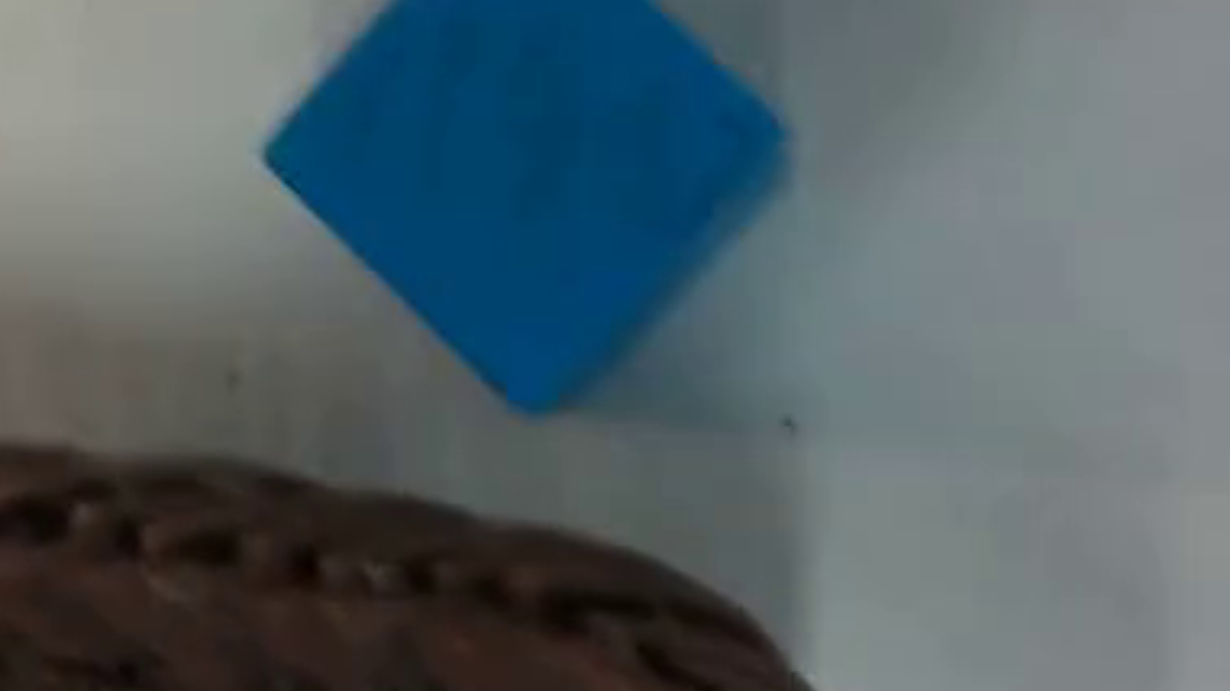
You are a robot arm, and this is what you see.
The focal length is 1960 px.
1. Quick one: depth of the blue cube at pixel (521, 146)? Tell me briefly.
I'd estimate 250 millimeters.
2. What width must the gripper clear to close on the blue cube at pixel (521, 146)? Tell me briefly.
roughly 52 millimeters
